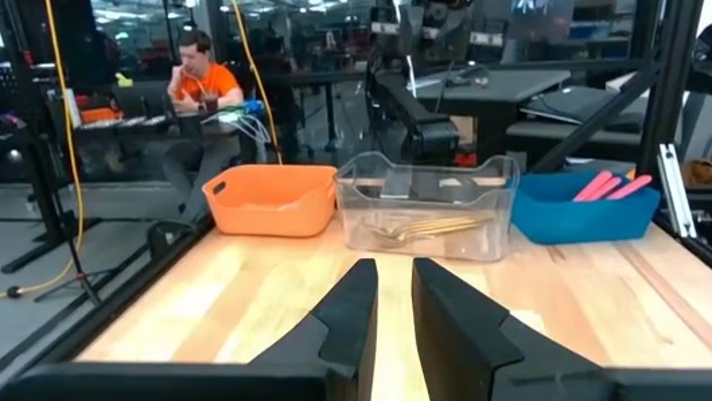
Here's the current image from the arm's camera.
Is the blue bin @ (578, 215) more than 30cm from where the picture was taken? Yes.
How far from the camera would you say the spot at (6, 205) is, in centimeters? 356.3cm.
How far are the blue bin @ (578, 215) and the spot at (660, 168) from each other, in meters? 0.197m.
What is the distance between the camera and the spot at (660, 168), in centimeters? 68.1cm.
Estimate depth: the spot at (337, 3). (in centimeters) 340.6cm.
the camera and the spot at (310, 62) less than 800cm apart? Yes.
